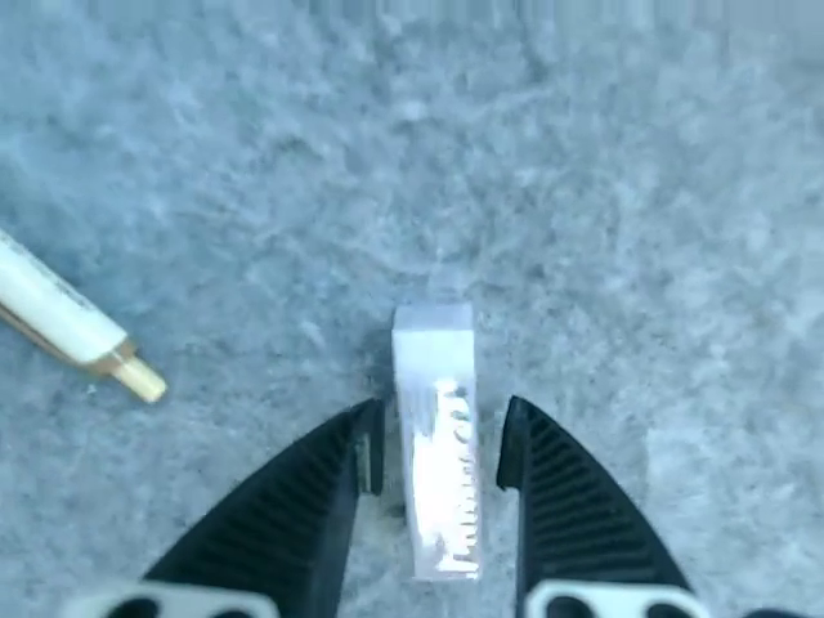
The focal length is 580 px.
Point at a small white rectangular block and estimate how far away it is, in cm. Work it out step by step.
Position in the image: (435, 488)
Opposite edges: (402, 444), (478, 441)
Apparent size = √((478 − 402)² + (444 − 441)²) = 76 px
Actual size ≈ 1.5 cm
Depth = focal length × actual size / apparent size = 580 × 1.5 / 76 = 11.4 cm
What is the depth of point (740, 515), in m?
0.14
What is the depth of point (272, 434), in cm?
13.3
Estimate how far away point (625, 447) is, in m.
0.13
